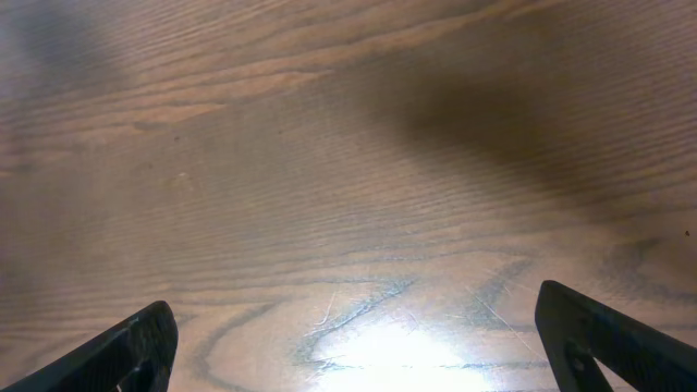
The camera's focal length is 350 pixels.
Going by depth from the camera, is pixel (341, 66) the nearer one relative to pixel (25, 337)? Yes.
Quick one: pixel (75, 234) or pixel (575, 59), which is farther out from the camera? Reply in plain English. In this photo, of pixel (575, 59) and pixel (75, 234), the more distant one is pixel (75, 234).
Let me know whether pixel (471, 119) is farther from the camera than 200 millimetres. Yes.
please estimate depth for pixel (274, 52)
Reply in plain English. The distance from the camera to pixel (274, 52) is 318 millimetres.
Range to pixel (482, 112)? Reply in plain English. The picture puts pixel (482, 112) at a depth of 266 millimetres.
